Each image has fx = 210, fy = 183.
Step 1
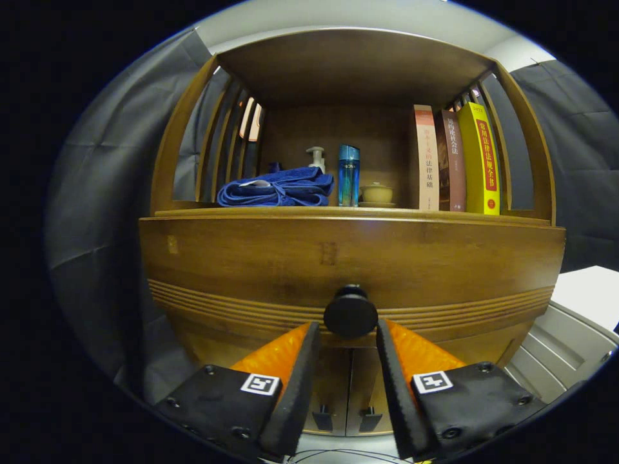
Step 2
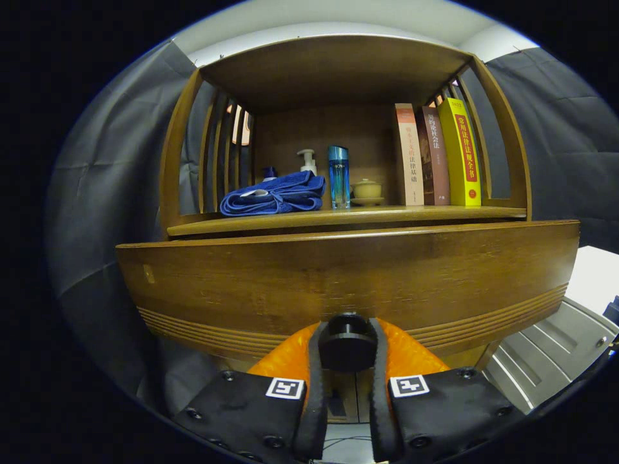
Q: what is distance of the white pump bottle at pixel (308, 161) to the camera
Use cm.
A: 57.1
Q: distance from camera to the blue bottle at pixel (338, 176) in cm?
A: 53.9
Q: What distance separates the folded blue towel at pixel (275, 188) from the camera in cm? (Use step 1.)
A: 32.4
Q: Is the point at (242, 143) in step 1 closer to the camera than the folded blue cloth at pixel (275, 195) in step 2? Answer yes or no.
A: no
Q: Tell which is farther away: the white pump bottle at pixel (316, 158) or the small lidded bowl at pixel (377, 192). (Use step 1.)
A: white pump bottle
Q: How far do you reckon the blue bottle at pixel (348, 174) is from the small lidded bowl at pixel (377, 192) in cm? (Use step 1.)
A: 9.2
